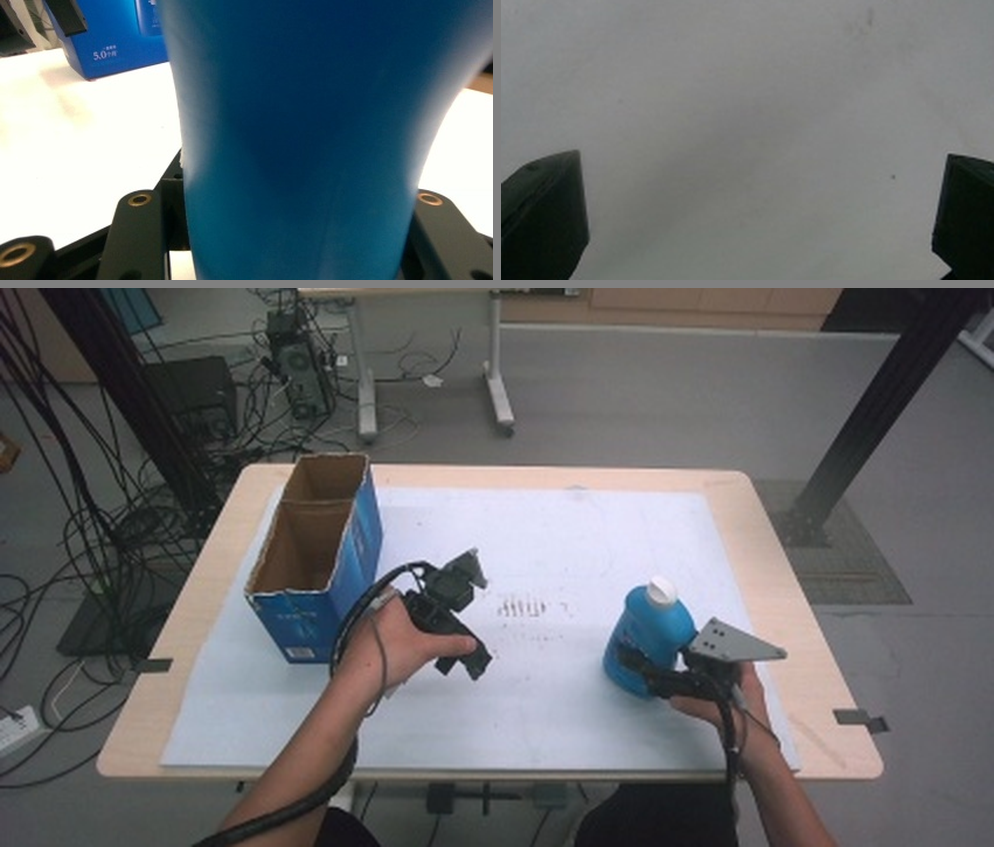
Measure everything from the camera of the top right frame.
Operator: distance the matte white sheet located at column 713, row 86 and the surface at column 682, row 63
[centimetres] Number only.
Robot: 1.6
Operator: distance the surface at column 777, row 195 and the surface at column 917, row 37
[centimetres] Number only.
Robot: 9.2
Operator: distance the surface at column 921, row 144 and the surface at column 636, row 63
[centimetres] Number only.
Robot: 13.1
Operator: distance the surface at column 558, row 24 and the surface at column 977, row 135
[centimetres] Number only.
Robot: 19.0
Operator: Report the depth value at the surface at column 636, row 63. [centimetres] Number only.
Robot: 17.4
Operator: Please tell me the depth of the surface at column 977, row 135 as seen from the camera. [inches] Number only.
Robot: 7.8
